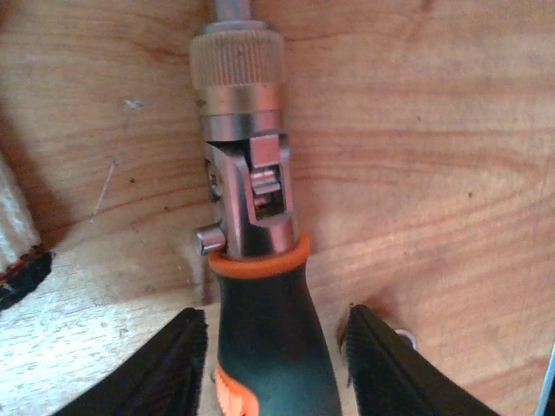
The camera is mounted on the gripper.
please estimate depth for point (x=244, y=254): The camera sees point (x=244, y=254) at a depth of 7.9 centimetres.
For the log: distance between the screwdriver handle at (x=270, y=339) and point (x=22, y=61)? distance from the screwdriver handle at (x=270, y=339) to point (x=22, y=61) is roughly 8.4 centimetres
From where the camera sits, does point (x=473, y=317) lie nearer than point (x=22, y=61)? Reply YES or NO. NO
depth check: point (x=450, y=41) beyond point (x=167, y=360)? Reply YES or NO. YES
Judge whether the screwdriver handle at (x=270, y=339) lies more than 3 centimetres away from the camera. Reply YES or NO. YES
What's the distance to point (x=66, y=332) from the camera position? The z-distance from the camera to point (x=66, y=332) is 9.3 centimetres.
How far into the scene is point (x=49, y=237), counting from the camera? By my estimate, point (x=49, y=237) is 8.4 centimetres from the camera.
